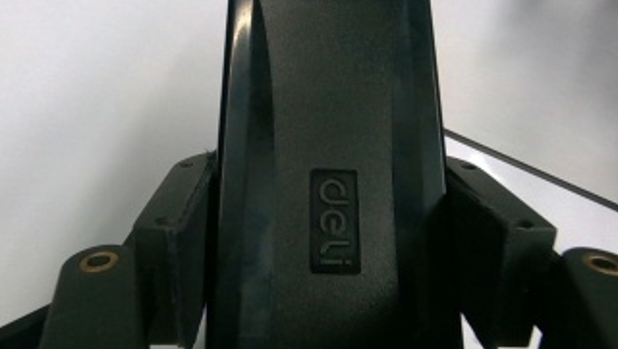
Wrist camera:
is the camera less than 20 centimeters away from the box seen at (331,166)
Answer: yes
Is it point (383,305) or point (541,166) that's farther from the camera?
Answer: point (541,166)
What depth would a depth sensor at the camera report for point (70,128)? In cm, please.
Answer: about 17.4 centimeters
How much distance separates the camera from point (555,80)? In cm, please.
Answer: about 22.3 centimeters
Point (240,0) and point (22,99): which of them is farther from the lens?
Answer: point (22,99)
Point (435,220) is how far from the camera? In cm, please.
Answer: about 8.1 centimeters
